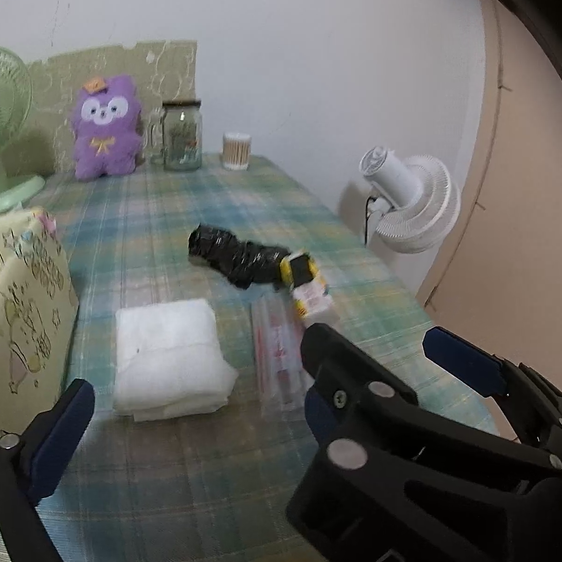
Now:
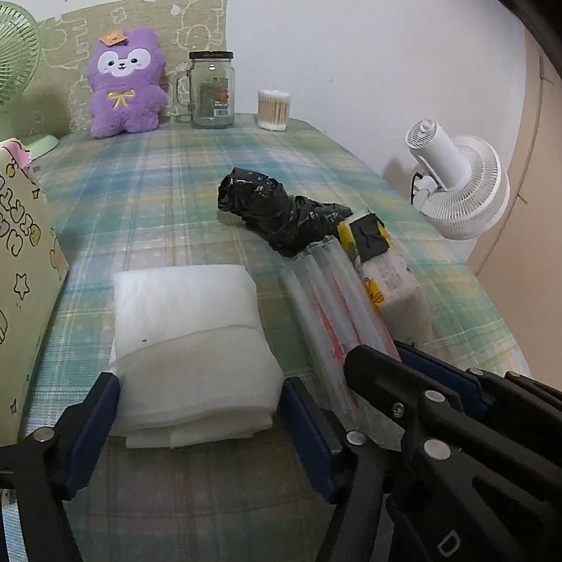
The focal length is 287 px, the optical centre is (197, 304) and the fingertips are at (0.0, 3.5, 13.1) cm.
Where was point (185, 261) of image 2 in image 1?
[165, 296]
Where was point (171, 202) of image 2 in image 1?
[151, 246]
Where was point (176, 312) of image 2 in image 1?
[159, 335]
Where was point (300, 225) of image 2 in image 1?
[249, 265]
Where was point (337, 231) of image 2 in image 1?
[279, 266]
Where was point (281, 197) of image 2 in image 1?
[234, 246]
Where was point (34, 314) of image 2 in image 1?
[63, 337]
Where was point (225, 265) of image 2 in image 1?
[193, 300]
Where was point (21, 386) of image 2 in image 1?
[58, 387]
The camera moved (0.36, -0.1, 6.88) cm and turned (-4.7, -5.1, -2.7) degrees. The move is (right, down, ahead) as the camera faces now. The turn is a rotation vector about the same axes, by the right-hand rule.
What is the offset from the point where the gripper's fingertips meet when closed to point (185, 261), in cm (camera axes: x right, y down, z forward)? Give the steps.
Match in image 1: (165, 296)
Lens distortion: small
Corrected for the turn = (165, 296) rotated by (4.7, 5.1, 2.7) degrees = (192, 272)
Parallax in y = 272 - 261 = 11 px
Pixels from centre = 272 - 304 = -32 px
Depth = (focal length * move down - pixels from centre * move ahead) / parallax = (287 * (-0.1) - (-32) * 6.88) / 11 = (-28.7 - (-220.16)) / 11 = 191.46 / 11 = 17.4 cm
Right of the camera = (x - centre x) * depth / focal length = (185 - 197) * 17.4 / 287 = -0.7 cm
Down from the camera = (y - centre y) * depth / focal length = (261 - 304) * 17.4 / 287 = -2.6 cm
Offset = (right, down, depth) - fingertips = (-0.7, -2.6, 17.4) - (0.0, 3.5, 13.1) = (-0.7, -6.1, 4.3) cm
Between the fingers? no
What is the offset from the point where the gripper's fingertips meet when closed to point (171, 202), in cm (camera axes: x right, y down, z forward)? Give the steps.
Match in image 1: (151, 246)
Lens distortion: too large to triangulate
Depth ≈ 23.8 cm
Right of the camera ≈ -2.3 cm
Down from the camera ≈ -8.8 cm
Offset = (right, down, depth) - fingertips = (-2.3, -8.8, 23.8) - (0.0, 3.5, 13.1) = (-2.3, -12.3, 10.7) cm
Between the fingers? no
